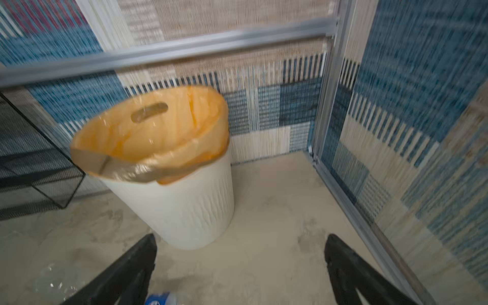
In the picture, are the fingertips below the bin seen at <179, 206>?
Yes.
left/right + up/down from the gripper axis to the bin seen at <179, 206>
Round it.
Left 11cm and down 13cm.
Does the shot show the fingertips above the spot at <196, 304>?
Yes.
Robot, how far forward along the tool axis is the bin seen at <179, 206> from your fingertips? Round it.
Approx. 17cm.
